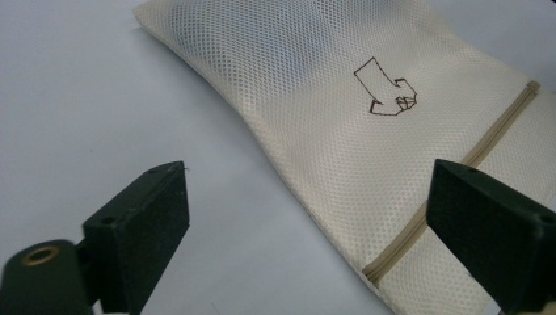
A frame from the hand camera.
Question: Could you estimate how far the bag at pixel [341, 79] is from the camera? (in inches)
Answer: Its depth is about 10.1in.

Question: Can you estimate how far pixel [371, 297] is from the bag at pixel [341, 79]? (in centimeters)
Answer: About 17.7cm.

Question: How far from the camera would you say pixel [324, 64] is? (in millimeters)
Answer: Pixel [324, 64] sits about 254mm away.

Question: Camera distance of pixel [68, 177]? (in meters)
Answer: 0.196m or so.

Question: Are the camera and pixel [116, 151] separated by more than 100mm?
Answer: yep

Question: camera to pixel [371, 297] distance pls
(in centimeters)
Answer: Pixel [371, 297] sits about 18.6cm away.

